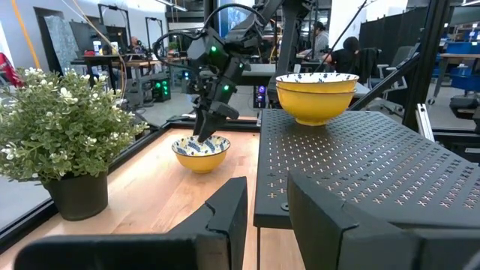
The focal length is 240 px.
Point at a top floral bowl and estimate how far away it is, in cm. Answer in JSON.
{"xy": [340, 85], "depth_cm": 35.5}
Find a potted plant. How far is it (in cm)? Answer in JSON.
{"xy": [67, 130], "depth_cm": 29.2}
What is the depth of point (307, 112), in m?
0.370
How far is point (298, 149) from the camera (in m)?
0.290
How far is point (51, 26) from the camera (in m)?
2.996
